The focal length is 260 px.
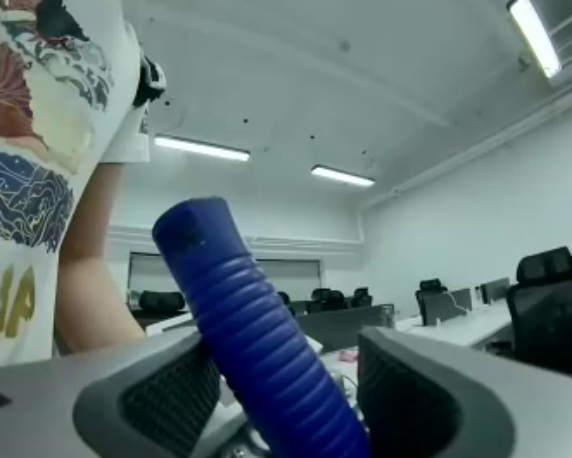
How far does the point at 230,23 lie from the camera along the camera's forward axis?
2.023m

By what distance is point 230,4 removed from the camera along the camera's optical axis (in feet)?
6.058

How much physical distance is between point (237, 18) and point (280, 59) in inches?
25.36

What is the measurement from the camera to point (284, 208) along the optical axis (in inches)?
195.97

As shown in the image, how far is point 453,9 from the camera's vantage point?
5.915 feet

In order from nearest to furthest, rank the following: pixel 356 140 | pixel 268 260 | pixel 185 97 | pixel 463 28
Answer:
1. pixel 463 28
2. pixel 185 97
3. pixel 356 140
4. pixel 268 260

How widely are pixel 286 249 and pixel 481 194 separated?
3423 millimetres

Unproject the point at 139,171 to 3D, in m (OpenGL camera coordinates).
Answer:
(-2.480, 0.919, -3.969)

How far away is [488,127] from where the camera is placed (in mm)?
3254

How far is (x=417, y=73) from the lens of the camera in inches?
102.07

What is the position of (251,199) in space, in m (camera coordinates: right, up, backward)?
(-0.637, 0.536, -4.732)

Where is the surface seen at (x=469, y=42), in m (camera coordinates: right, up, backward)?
(2.086, 2.049, -2.116)

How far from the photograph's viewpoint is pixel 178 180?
423.2cm

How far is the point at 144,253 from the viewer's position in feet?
13.081

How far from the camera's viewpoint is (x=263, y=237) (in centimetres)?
468.0

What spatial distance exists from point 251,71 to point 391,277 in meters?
4.279

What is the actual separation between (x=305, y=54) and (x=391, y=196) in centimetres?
343.0

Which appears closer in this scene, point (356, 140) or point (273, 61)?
point (273, 61)

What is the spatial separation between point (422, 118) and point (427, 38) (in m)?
1.286

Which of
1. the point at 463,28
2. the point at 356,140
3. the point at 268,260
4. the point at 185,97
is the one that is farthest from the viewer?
the point at 268,260

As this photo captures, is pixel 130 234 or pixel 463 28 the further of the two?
pixel 130 234

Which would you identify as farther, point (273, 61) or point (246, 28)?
point (273, 61)

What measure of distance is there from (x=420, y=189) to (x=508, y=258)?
1932mm
